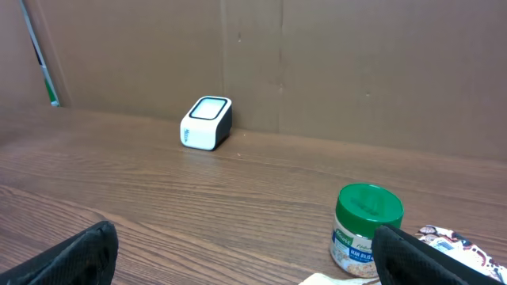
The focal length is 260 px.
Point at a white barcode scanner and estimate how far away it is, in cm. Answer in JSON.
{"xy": [205, 123], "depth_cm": 55.0}
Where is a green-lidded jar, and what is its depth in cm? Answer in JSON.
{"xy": [365, 229], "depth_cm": 24.8}
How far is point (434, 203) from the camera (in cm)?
38.8
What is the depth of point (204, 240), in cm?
33.2
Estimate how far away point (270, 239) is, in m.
0.331
